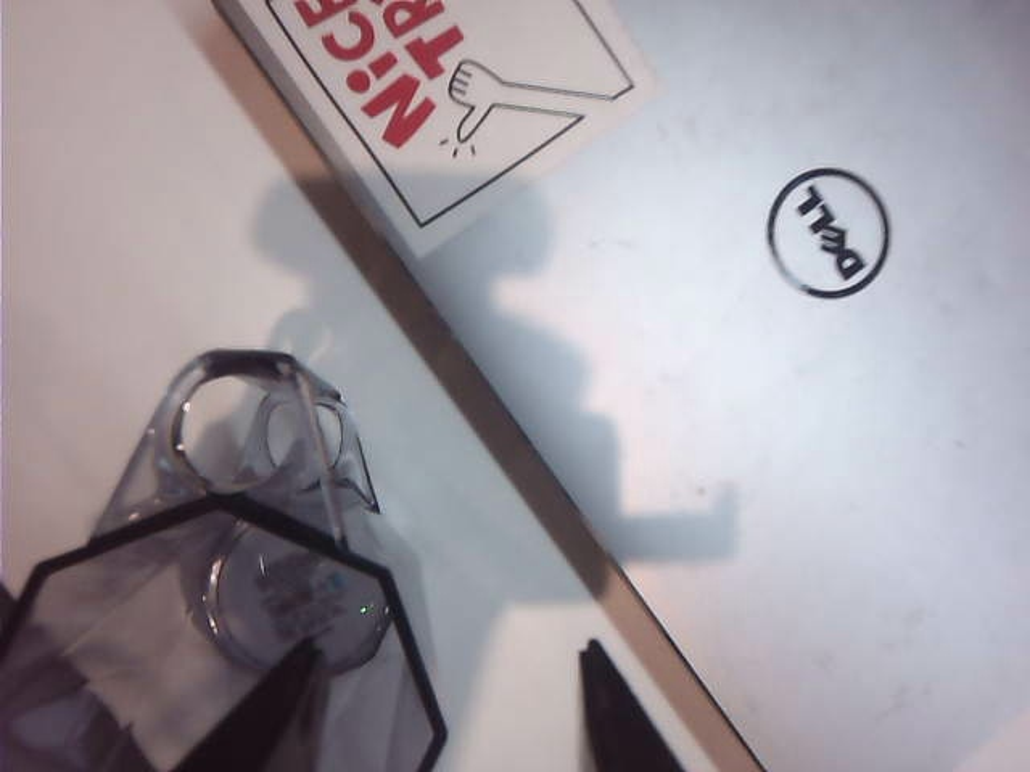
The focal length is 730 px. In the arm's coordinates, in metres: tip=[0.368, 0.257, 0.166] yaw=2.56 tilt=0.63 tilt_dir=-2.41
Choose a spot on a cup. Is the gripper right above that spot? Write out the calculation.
Cup: pixel (224, 628)
Going straight down, the gripper lands at: (420, 521)
Gap right in the picture ≈ -0.058 m
Gap up in the picture ≈ -0.032 m
Picture right, in the arm's axes = (cos(yaw), sin(yaw)) = (cos(2.56), sin(2.56)) = (-0.836, 0.549)
Picture up, in the arm's axes = (-sin(yaw), cos(yaw)) = (-0.549, -0.836)
Move = gap right × picture right + gap up × picture up = -0.058 × (-0.836, 0.549) + (-0.032) × (-0.549, -0.836) = (0.066, -0.005) m
Goal = tip + move = (0.368, 0.257) + (0.066, -0.005) = (0.434, 0.252) m
Distance to move = √(0.066² + (-0.005)²) = 0.066 m
Lined up (within 0.02 m)? 0.066 ≥ 0.02, so no
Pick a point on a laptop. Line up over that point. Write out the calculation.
Laptop: pixel (771, 370)
Going straight down, the gripper lands at: (420, 521)
Gap right in the picture ≈ 0.105 m
Gap up in the picture ≈ 0.050 m
Picture right, in the arm's axes = (cos(yaw), sin(yaw)) = (cos(2.56), sin(2.56)) = (-0.836, 0.549)
Picture up, in the arm's axes = (-sin(yaw), cos(yaw)) = (-0.549, -0.836)
Move = gap right × picture right + gap up × picture up = 0.105 × (-0.836, 0.549) + 0.050 × (-0.549, -0.836) = (-0.115, 0.016) m
Goal = tip + move = (0.368, 0.257) + (-0.115, 0.016) = (0.253, 0.273) m
Distance to move = √((-0.115)² + 0.016²) = 0.116 m
Lined up to begin with (within 0.02 m)? 0.116 ≥ 0.02, so no
